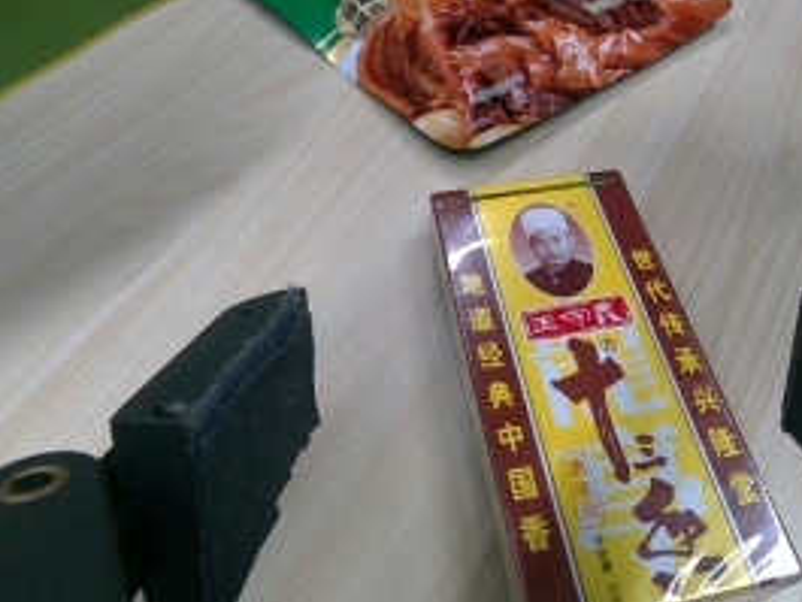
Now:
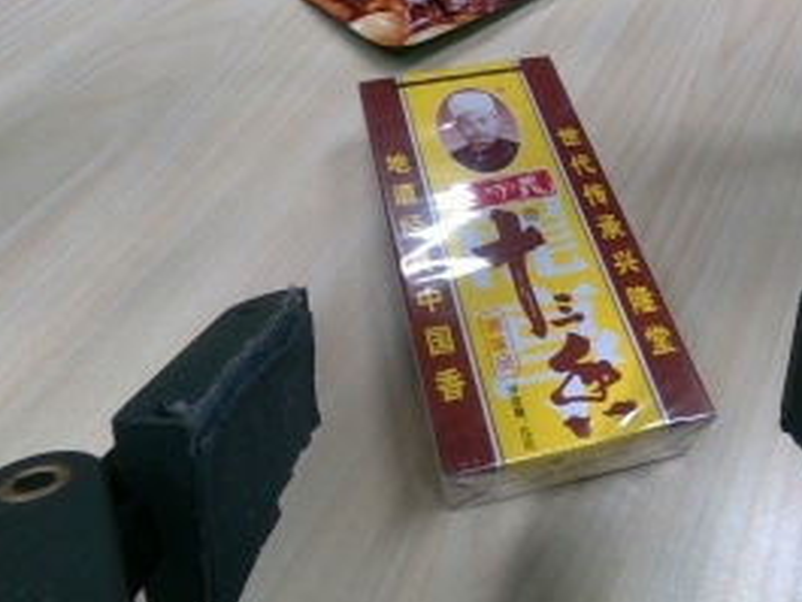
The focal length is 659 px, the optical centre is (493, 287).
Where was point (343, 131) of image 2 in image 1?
[409, 235]
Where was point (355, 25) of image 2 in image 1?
[419, 123]
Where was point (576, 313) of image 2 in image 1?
[658, 455]
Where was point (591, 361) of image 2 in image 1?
[676, 510]
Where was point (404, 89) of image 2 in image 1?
[476, 202]
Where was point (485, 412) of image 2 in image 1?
[572, 566]
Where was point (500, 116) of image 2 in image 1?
[573, 235]
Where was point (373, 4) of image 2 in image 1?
[436, 101]
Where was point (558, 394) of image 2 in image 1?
[644, 547]
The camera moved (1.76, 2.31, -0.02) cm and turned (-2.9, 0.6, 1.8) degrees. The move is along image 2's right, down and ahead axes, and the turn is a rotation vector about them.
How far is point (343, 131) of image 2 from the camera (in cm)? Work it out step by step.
Same point in image 1: (409, 235)
Lens distortion: small
Corrected for the turn = (409, 235) rotated by (2.9, -0.6, -1.8) degrees = (399, 204)
Parallax in y = 204 - 131 = 73 px
Pixels from centre = 204 - 287 = -83 px
Depth = (focal length · move down - pixels from centre · move ahead) / parallax = (659 · 2.31 - (-83) · (-0.02)) / 73 = (1522.29 - 1.66) / 73 = 1520.63 / 73 = 20.8 cm
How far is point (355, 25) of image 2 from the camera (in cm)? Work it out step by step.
Same point in image 1: (419, 123)
Lens distortion: small
Corrected for the turn = (419, 123) rotated by (2.9, -0.6, -1.8) degrees = (405, 89)
Parallax in y = 89 - 25 = 64 px
Pixels from centre = 89 - 287 = -198 px
Depth = (focal length · move down - pixels from centre · move ahead) / parallax = (659 · 2.31 - (-198) · (-0.02)) / 64 = (1522.29 - 3.96) / 64 = 1518.33 / 64 = 23.7 cm
